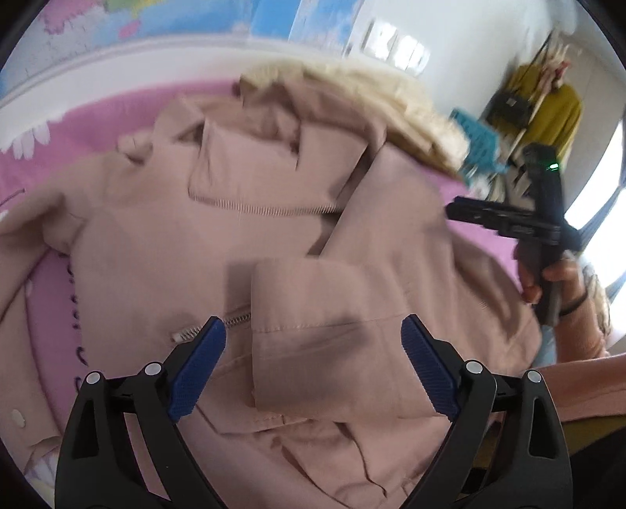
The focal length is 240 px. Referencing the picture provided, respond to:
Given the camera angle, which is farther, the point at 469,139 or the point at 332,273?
the point at 469,139

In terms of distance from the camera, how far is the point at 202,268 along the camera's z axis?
160mm

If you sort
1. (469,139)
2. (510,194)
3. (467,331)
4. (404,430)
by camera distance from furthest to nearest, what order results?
(510,194) → (469,139) → (467,331) → (404,430)

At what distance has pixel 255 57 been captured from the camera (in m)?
0.304

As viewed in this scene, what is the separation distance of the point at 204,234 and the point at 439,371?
0.600 ft

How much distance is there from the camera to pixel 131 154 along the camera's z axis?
0.166m

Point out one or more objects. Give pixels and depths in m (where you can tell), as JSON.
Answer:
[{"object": "large dusty-pink zip jacket", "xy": [250, 243], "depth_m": 0.196}, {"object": "folded sleeve cuff", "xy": [325, 337], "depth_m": 0.130}, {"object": "rack", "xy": [548, 106]}, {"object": "pink floral sheet", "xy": [59, 298]}]

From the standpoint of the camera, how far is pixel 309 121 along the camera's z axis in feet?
0.996

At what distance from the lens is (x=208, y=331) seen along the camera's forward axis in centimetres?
9.2

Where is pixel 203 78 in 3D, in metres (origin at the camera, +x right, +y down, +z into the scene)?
(-0.183, -0.298, 0.287)

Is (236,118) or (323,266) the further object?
(236,118)

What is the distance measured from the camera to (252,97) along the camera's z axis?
302 millimetres

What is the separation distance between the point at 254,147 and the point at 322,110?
122 millimetres

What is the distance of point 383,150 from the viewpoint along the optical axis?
27.3 cm

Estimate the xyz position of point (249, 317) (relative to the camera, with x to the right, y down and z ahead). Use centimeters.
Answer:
(-4.4, 4.0, 15.6)

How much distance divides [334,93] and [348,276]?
271 mm

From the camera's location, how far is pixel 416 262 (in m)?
0.191

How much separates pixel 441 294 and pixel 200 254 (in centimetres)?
19.8
